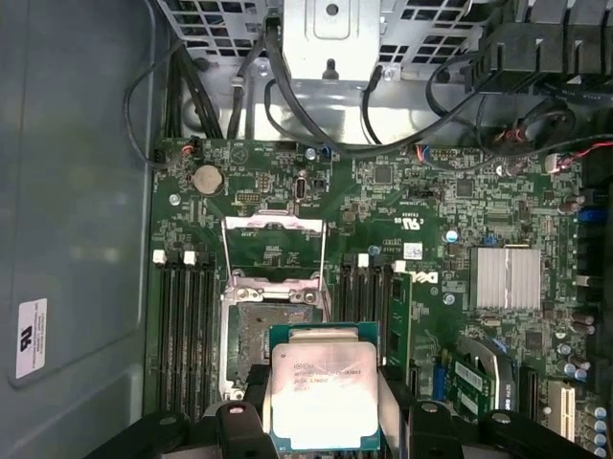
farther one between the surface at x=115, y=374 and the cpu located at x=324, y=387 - The surface at x=115, y=374.
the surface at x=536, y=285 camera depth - 25.5 cm.
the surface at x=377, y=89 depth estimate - 28.3 cm.
